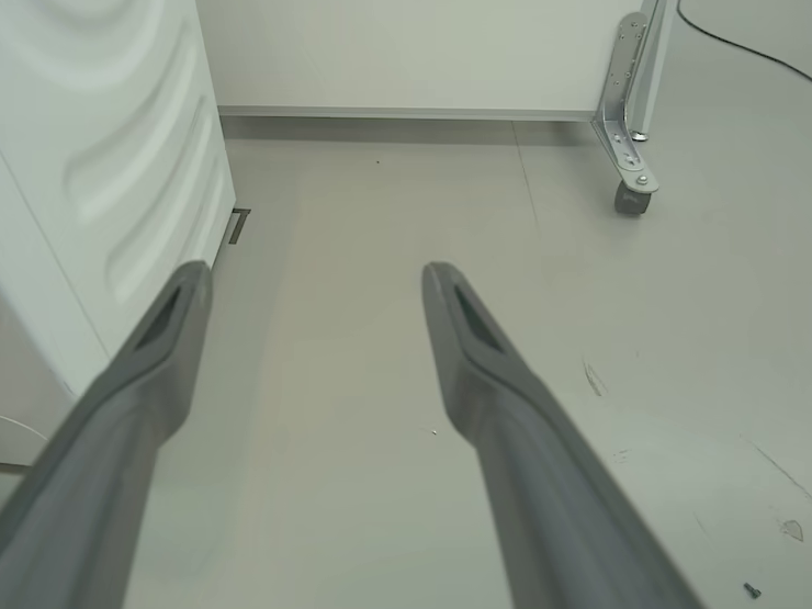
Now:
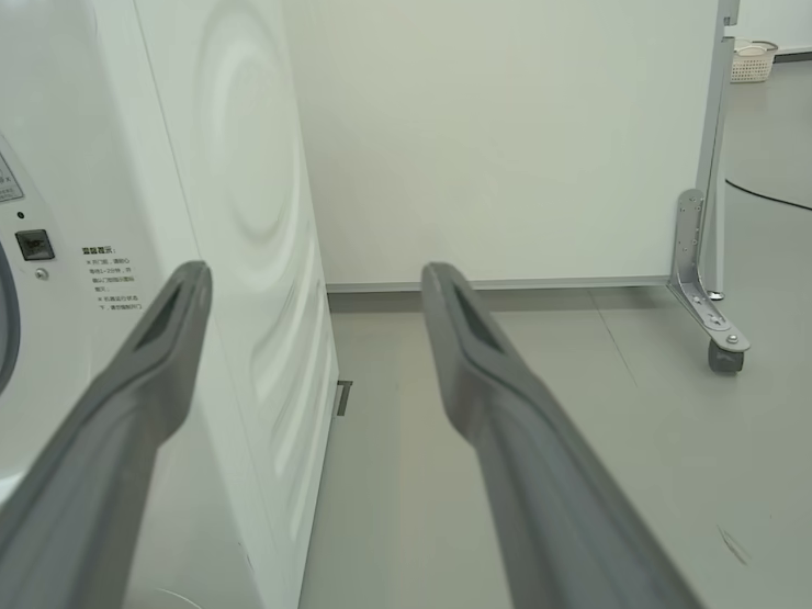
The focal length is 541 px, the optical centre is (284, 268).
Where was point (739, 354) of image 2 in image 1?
[645, 196]
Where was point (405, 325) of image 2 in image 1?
[311, 151]
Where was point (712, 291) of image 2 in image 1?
[637, 131]
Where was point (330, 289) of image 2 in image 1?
[225, 111]
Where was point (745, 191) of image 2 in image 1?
[699, 30]
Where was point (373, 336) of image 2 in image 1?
[276, 162]
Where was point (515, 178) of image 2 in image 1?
out of view
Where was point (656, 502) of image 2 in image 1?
[528, 341]
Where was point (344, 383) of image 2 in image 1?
[240, 211]
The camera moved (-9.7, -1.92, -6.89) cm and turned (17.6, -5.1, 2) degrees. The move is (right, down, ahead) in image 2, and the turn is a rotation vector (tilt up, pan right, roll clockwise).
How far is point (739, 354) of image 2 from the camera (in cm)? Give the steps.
Same point in image 1: (645, 196)
Lens distortion: too large to triangulate
Depth: about 78.3 cm
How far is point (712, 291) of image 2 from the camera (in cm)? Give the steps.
Same point in image 1: (637, 131)
Lens distortion: too large to triangulate
Depth: about 93.9 cm
